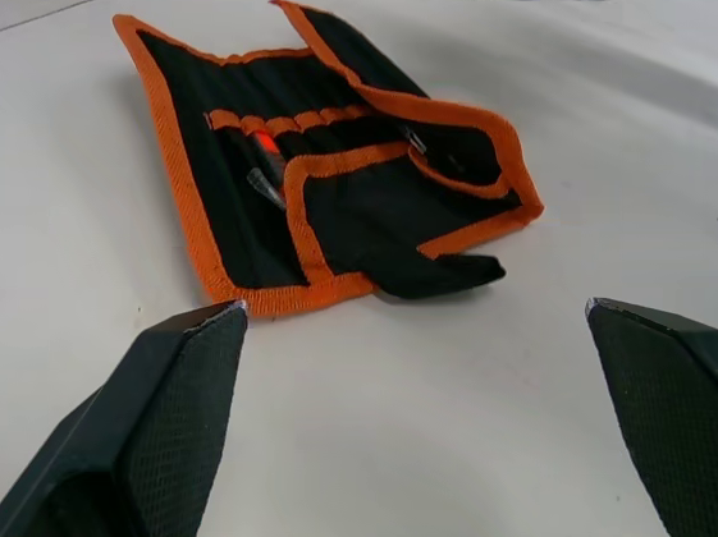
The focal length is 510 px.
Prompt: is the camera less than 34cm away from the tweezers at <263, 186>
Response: yes

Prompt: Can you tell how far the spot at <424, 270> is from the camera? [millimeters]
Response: about 193mm

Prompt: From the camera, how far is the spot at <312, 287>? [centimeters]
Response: about 18.6cm

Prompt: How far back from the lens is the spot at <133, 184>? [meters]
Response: about 0.226m

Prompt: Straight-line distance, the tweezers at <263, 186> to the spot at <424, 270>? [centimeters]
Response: about 7.4cm

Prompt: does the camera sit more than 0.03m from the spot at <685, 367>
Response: yes

